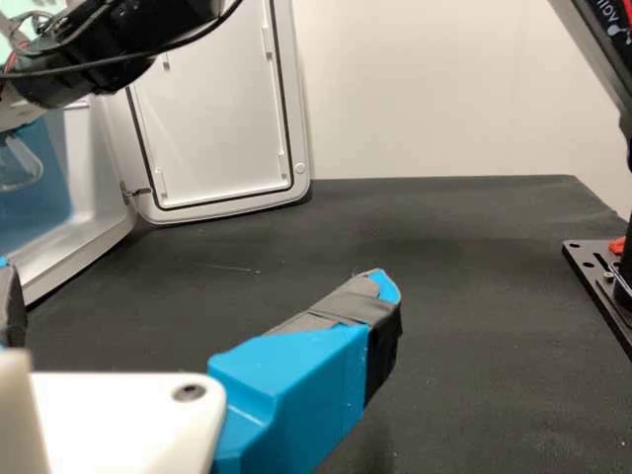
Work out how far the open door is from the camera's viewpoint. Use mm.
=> 645
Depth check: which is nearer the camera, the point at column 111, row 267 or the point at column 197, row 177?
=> point at column 111, row 267
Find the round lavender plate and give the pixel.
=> Not visible.
